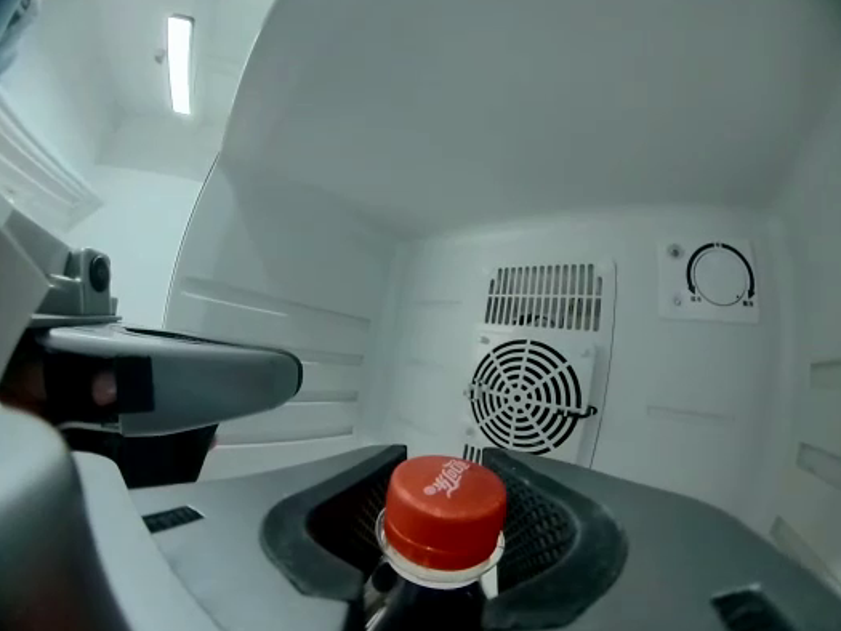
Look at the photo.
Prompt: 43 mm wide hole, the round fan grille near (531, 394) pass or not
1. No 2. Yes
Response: 1.

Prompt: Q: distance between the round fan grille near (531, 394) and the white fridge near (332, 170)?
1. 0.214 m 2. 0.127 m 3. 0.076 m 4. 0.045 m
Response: 1.

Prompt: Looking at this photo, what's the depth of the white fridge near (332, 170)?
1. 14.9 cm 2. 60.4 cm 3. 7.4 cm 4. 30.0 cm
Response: 1.

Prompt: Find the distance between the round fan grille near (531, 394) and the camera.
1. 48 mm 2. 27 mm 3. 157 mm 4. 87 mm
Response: 3.

